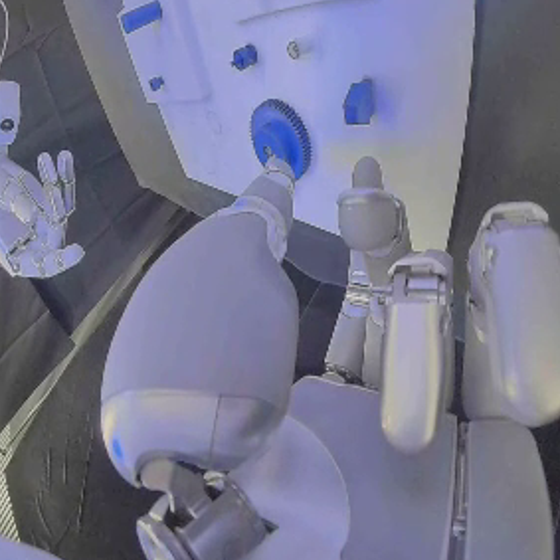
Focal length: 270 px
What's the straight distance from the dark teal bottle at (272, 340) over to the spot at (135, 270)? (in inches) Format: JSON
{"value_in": null}
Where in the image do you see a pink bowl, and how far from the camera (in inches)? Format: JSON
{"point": null, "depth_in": null}
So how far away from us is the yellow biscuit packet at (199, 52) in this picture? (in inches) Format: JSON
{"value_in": null}
